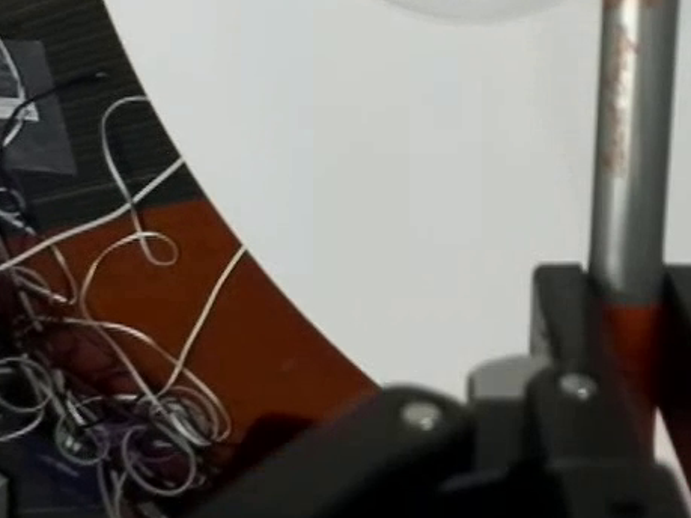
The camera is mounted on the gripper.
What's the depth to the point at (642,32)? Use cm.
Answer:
15.2 cm
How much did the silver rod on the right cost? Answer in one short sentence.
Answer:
I can't tell the rod's price from the photo.
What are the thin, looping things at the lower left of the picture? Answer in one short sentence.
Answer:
They are tangled cables, mostly white.
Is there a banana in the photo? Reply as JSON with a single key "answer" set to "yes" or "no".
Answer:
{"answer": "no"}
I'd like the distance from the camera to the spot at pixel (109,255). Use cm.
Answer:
170.0 cm
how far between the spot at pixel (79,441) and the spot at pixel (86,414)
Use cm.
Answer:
10.8 cm
